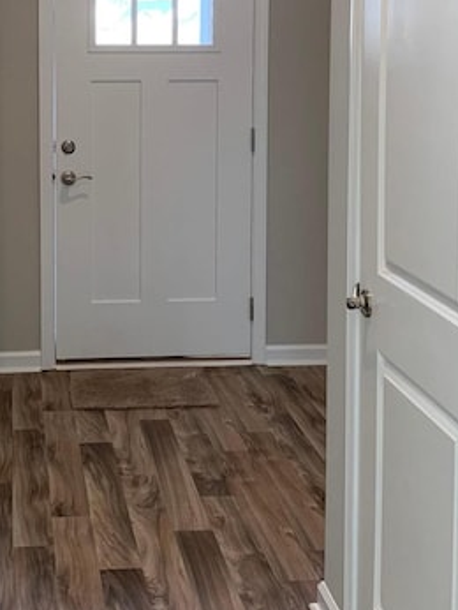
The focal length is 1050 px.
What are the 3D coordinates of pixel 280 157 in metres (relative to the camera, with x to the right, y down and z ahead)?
(0.23, -0.66, 4.71)

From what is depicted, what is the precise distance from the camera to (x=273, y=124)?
4665mm

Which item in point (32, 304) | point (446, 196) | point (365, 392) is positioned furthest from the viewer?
point (32, 304)

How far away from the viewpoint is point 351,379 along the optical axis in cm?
255

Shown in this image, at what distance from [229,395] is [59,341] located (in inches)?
31.9

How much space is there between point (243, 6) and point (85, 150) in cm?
95

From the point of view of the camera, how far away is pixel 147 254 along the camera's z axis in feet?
15.4

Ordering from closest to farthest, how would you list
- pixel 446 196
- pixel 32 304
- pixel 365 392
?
pixel 446 196 < pixel 365 392 < pixel 32 304

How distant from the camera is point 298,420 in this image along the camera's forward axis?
4.29m

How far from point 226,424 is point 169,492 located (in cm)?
66

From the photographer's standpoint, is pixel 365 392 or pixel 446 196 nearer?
pixel 446 196

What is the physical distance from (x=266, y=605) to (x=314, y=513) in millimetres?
602

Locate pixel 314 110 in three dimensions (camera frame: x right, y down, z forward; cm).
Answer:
(39, -87, 470)

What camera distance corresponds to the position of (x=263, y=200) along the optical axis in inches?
187

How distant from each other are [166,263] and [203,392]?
0.60 metres

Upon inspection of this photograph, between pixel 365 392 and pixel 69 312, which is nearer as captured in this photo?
pixel 365 392

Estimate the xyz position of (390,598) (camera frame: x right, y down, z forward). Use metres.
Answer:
(0.34, 0.62, 2.42)

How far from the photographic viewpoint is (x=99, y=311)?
15.5 feet

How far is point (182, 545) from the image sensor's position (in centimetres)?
326

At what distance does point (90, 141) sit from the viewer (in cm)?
453

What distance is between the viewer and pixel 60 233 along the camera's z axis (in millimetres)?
4598

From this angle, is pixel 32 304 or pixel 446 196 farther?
pixel 32 304

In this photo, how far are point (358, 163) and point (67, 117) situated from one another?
2.37 metres
